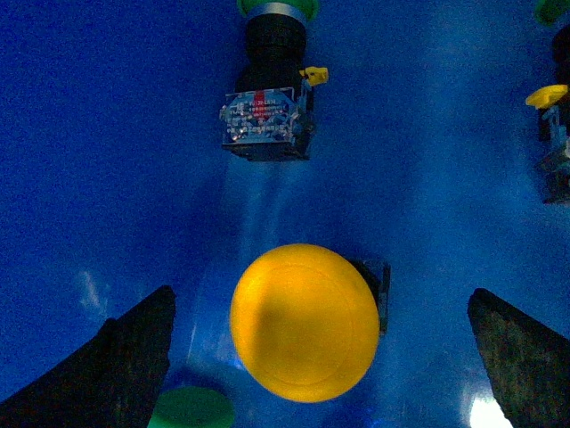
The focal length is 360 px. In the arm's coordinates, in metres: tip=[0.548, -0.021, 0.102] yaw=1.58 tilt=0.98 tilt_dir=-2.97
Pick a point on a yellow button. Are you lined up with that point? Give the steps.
Yellow button: at (305, 322)
Going straight down, the gripper lands at: (316, 293)
Error right in the image ≈ -0.001 m
Error up in the image ≈ -0.010 m
Image right, in the arm's axes = (cos(yaw), sin(yaw)) = (cos(1.58), sin(1.58)) = (-0.009, 1.000)
Image up, in the arm's axes = (-sin(yaw), cos(yaw)) = (-1.000, -0.009)
Move = error right · image right + error up · image up = -0.001 · (-0.009, 1.000) + (-0.010) · (-1.000, -0.009) = (0.010, -0.001) m
Goal = tip + move = (0.548, -0.021) + (0.010, -0.001) = (0.558, -0.022) m
Length of the move = √(0.010² + (-0.001)²) = 0.010 m
Lined up (within 0.02 m)? 0.010 < 0.02, so yes
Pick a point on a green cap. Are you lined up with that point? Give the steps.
Green cap: at (191, 407)
Going straight down, the gripper lands at: (316, 293)
Error right in the image ≈ -0.062 m
Error up in the image ≈ -0.034 m
Image right, in the arm's axes = (cos(yaw), sin(yaw)) = (cos(1.58), sin(1.58)) = (-0.009, 1.000)
Image up, in the arm's axes = (-sin(yaw), cos(yaw)) = (-1.000, -0.009)
Move = error right · image right + error up · image up = -0.062 · (-0.009, 1.000) + (-0.034) · (-1.000, -0.009) = (0.035, -0.062) m
Goal = tip + move = (0.548, -0.021) + (0.035, -0.062) = (0.583, -0.083) m
Length of the move = √(0.035² + (-0.062)²) = 0.071 m
Lined up (within 0.02 m)? 0.071 ≥ 0.02, so no
